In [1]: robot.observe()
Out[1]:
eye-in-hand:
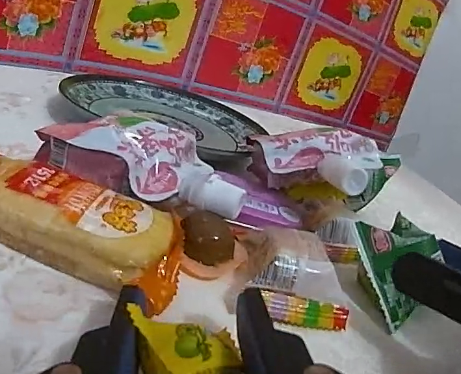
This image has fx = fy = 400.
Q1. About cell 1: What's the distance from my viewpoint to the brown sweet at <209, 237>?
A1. 16.7 centimetres

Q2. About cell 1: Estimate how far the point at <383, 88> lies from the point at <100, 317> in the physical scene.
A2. 64.7 centimetres

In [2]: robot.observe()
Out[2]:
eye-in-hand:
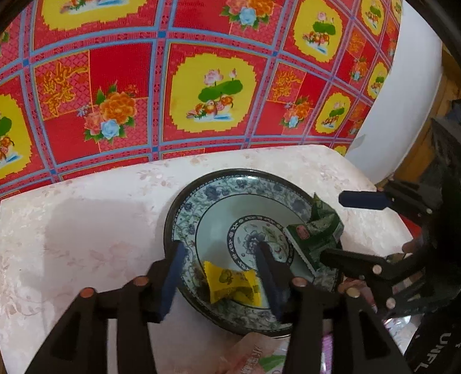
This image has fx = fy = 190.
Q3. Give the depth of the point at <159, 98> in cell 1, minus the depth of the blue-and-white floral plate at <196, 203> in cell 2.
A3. 19.8 centimetres

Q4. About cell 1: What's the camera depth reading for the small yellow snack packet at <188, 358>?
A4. 9.2 centimetres

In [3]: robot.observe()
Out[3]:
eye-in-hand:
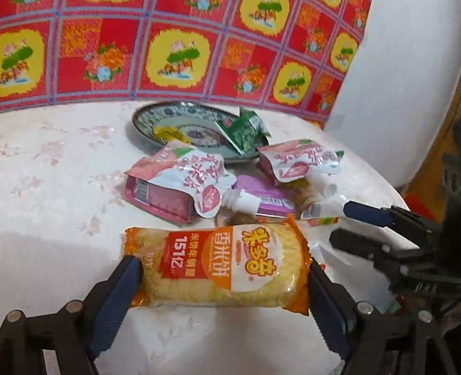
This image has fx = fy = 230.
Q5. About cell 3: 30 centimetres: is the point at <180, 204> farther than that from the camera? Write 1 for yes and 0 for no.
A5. 0

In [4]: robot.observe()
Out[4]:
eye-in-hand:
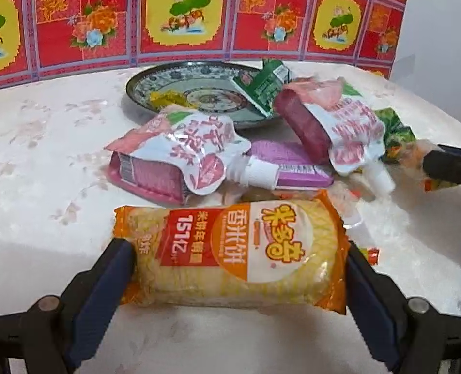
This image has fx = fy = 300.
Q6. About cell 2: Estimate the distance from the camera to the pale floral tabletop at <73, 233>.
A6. 12.6 centimetres

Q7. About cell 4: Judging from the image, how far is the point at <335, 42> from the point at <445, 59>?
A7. 50.8 centimetres

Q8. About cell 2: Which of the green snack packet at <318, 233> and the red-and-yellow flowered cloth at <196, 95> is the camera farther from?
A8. The red-and-yellow flowered cloth

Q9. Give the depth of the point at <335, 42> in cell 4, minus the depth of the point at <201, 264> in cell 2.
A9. 35.6 centimetres

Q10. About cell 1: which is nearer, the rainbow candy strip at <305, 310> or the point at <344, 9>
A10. The rainbow candy strip at <305, 310>

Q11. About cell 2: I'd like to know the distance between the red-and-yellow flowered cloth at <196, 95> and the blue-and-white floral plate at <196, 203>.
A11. 12.9 centimetres

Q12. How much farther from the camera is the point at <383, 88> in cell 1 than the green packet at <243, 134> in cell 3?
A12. 36.2 centimetres

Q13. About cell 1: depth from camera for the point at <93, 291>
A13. 13.0 centimetres

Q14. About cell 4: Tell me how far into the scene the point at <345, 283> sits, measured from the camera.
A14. 9.7 centimetres

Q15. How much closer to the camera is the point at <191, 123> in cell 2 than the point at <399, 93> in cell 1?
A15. 43.5 centimetres

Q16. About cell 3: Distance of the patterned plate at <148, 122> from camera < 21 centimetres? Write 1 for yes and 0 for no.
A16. 0

